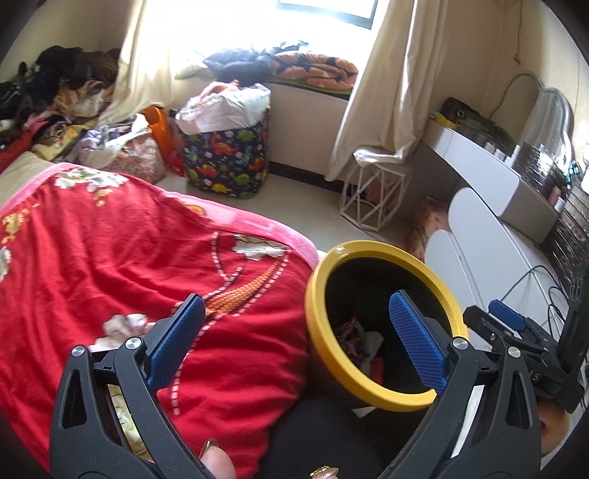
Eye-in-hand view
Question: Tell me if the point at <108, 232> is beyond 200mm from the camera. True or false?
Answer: true

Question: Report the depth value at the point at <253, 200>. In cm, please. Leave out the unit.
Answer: 131.3

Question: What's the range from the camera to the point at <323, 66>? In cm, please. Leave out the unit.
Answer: 108.5

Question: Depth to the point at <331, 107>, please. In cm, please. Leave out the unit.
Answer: 121.3

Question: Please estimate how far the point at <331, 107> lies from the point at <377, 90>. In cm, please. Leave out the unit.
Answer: 32.5

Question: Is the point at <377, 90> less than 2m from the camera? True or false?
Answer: true

